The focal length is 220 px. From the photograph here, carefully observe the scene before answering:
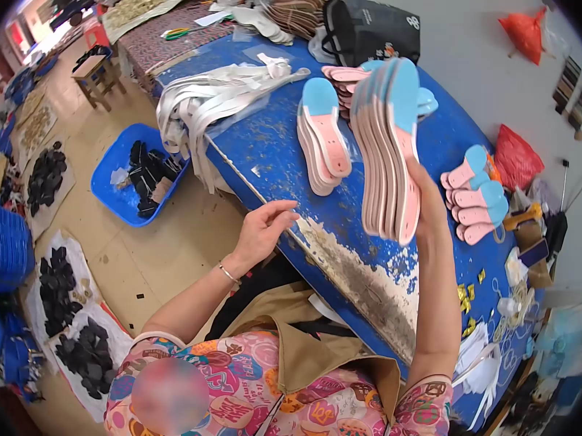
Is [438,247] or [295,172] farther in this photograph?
[295,172]

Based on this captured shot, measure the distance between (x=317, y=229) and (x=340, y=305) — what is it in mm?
200

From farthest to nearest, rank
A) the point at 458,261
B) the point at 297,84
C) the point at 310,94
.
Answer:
1. the point at 297,84
2. the point at 458,261
3. the point at 310,94

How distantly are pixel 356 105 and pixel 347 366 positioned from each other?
1.230 ft

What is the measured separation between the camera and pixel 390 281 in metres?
0.451

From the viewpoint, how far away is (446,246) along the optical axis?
254mm

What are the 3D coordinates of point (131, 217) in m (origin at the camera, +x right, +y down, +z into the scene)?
(-0.855, -0.004, 0.976)

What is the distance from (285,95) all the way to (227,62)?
10.12 inches

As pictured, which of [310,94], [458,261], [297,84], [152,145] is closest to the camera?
[310,94]

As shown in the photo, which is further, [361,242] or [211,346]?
[361,242]

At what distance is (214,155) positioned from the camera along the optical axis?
1.722 ft

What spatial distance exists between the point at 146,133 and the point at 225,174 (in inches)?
40.15

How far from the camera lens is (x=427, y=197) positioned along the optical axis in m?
0.249

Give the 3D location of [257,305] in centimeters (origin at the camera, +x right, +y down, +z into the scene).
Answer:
(-8.3, 21.5, 51.6)

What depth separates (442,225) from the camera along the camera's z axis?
0.252 meters

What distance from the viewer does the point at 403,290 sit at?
1.471ft

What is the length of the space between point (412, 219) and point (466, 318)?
487 mm

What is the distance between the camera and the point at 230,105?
1.629 feet

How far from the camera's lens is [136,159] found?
3.486 feet

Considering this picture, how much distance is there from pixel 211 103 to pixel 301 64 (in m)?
0.328

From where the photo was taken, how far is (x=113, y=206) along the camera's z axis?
39.04 inches

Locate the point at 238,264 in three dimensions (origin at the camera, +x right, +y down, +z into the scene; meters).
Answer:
(-0.082, 0.073, 0.336)

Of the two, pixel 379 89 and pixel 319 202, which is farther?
pixel 319 202
